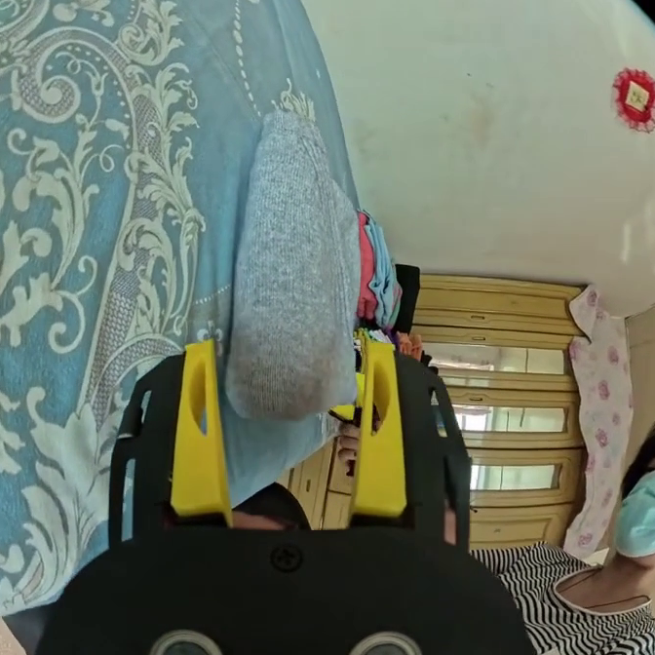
depth check: point (458, 245) vs point (240, 189), which is farther
Point (458, 245)

Work out how far the folded gray sweater seen at (292, 285) is from the camera's viewpoint. In meters, please.
Around 0.23 m

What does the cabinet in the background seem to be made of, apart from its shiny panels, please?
Light yellowish wood

How far back from the lens is point (481, 359)? In meters, please.
Around 1.69 m

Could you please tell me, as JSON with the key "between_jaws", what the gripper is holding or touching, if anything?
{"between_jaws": "folded gray knitted fabric item"}

Say the depth of the spot seen at (497, 363). In meters, please.
Around 1.66 m

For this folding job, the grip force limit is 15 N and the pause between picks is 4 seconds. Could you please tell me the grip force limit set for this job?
15 N

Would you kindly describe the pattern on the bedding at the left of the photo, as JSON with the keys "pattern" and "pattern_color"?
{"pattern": "ornate scrolling leaves", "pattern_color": "pale cream"}

